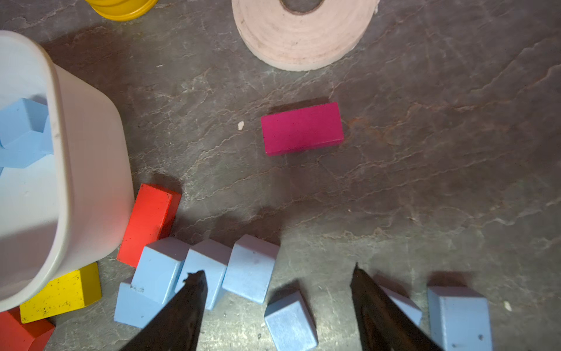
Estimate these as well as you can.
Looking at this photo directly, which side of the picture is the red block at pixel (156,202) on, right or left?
left

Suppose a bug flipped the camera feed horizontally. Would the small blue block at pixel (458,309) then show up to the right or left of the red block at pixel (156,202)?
left

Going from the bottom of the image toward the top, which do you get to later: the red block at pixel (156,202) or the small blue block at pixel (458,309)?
the red block

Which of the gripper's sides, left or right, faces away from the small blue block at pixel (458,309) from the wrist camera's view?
left

